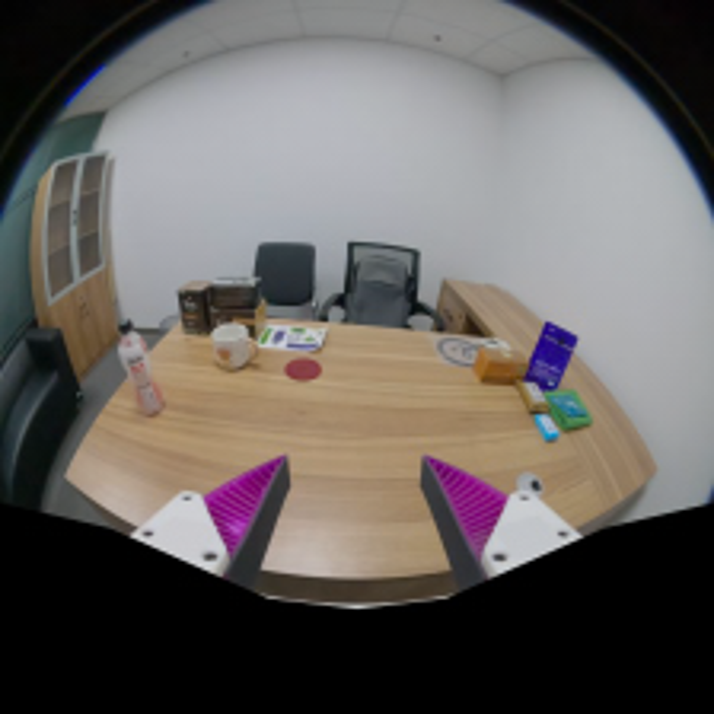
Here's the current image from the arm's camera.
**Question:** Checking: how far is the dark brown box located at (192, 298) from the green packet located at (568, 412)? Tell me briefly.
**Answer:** I'd say 110.2 cm.

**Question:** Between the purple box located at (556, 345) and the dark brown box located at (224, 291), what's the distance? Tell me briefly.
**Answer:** About 95.2 cm apart.

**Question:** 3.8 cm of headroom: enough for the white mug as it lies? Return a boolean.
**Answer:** false

